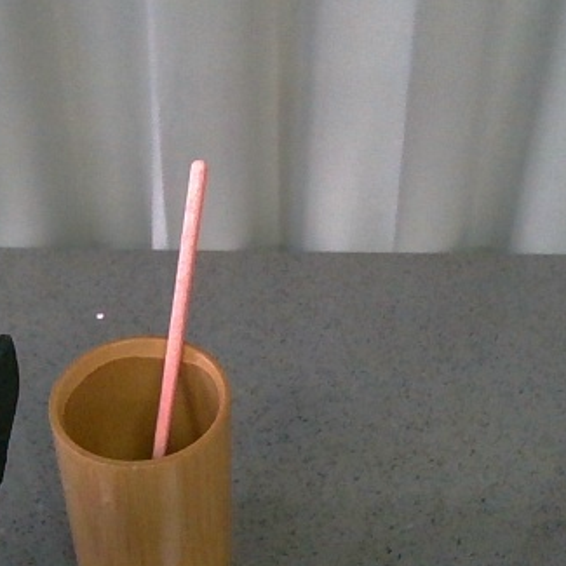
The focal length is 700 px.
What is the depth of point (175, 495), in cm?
29.4
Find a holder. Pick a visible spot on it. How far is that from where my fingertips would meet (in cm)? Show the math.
Where the fingertips would meet: pixel (286, 356), depth ≈ 10.0 cm
Holder: pixel (141, 488), depth ≈ 28.7 cm
Forward = object depth − fingertip depth = 28.7 − 10.0 = 18.7 cm
Right of the fingertips ≈ -4.5 cm
Down from the fingertips ≈ 9.7 cm
Straight-line distance = √(forward² + right² + down²) = √(18.7² + (-4.5)² + 9.7²) = 21.5 cm
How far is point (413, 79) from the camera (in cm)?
55.2
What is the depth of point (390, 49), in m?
0.543
